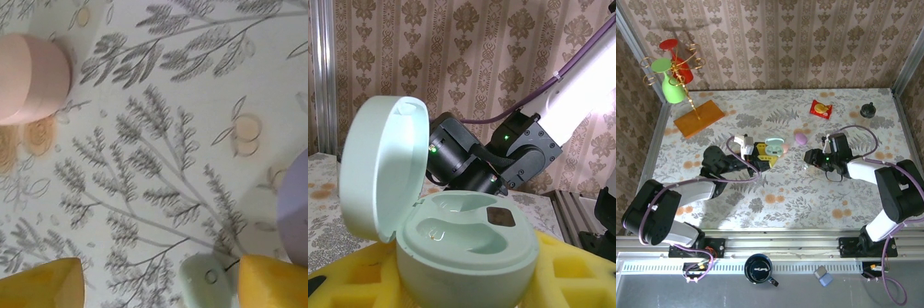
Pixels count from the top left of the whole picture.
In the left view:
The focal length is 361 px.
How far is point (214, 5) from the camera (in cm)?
12.4
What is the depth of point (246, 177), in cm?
11.7
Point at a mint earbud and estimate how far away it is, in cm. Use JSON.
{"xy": [204, 288], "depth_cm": 11.2}
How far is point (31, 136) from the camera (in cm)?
19.8
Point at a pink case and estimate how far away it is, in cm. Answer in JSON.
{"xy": [22, 77], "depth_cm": 15.7}
